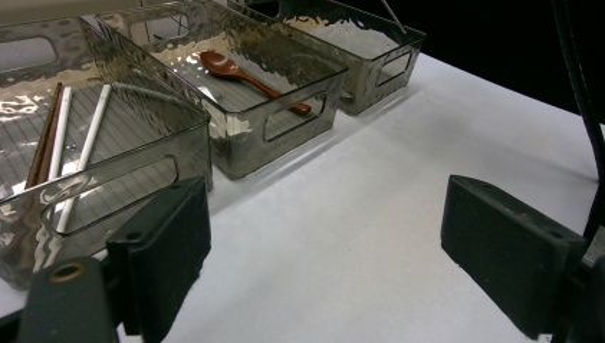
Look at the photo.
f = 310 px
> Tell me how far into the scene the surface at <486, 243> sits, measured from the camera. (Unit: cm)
7.9
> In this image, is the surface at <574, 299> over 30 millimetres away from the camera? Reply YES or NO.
YES
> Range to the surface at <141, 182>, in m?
0.277
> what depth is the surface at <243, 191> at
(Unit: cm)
28.8
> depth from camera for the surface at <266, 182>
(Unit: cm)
29.9
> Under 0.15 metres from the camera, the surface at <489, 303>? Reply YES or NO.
NO
